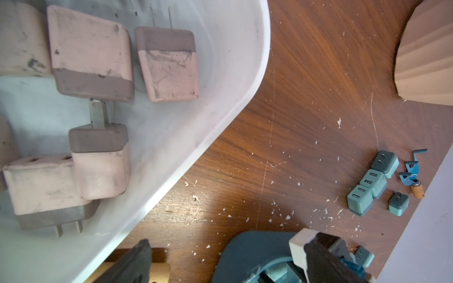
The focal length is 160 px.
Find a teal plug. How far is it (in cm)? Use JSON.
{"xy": [373, 181], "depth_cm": 31.4}
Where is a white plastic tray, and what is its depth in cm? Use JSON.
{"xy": [173, 131], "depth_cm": 14.9}
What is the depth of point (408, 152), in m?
0.394
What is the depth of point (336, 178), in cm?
29.5
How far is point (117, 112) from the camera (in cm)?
13.3
